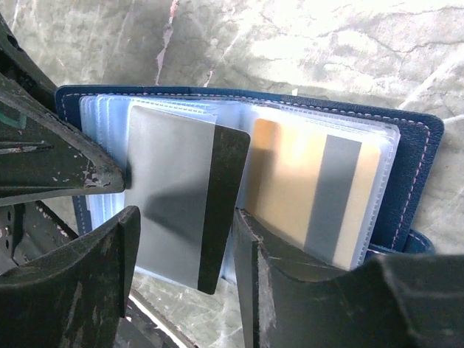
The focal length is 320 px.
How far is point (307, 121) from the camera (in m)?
0.117
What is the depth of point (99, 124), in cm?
14.6
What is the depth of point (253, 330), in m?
0.096
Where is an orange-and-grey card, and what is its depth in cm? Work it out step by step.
Location: (314, 182)
Edge pixels: (248, 175), (376, 205)
Apparent size = sqrt((376 - 248)^2 + (205 - 175)^2) = 131 px
True size ≈ 4.8 cm
Depth = focal length * true size / apparent size = 320 * 4.8 / 131 = 11.7 cm
